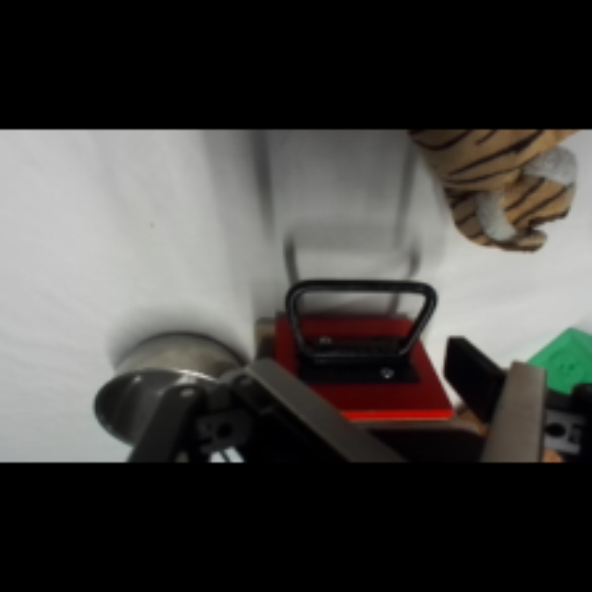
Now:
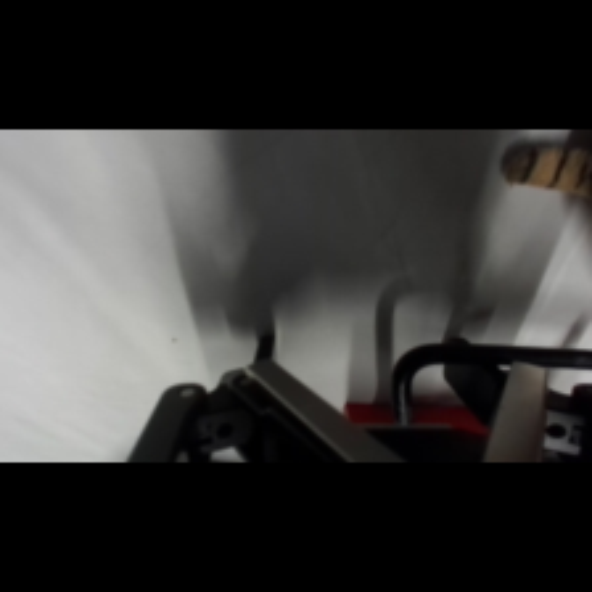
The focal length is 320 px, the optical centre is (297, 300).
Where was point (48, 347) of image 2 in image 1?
[64, 231]
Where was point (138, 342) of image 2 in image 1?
[127, 226]
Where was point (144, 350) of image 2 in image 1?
[131, 233]
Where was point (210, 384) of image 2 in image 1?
[180, 263]
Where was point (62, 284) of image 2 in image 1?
[73, 178]
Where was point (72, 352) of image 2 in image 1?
[81, 235]
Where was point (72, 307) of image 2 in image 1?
[80, 197]
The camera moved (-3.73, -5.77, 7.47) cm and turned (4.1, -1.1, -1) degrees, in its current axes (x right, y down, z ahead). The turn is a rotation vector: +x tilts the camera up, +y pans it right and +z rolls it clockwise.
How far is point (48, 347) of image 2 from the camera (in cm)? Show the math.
Match in image 1: (64, 231)
Lens distortion: small
Without the rotation = (64, 231) rotated by (-4.1, 1.1, 1) degrees = (77, 252)
Disparity in y = 252 − 347 = -95 px
Pixels from centre = 252 − 300 = -48 px
Depth = (focal length × move down − pixels from centre × move ahead) ÷ disparity = (320 × (-5.77) − (-48) × 7.47) ÷ (-95) = (-1846.4 − (-358.56)) ÷ (-95) = -1487.84 ÷ (-95) = 15.7 cm
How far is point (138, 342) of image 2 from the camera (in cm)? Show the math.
Match in image 1: (127, 226)
Lens distortion: small
Without the rotation = (127, 226) rotated by (-4.1, 1.1, 1) degrees = (138, 248)
Disparity in y = 248 − 342 = -94 px
Pixels from centre = 248 − 300 = -52 px
Depth = (focal length × move down − pixels from centre × move ahead) ÷ disparity = (320 × (-5.77) − (-52) × 7.47) ÷ (-94) = (-1846.4 − (-388.44)) ÷ (-94) = -1457.96 ÷ (-94) = 15.5 cm
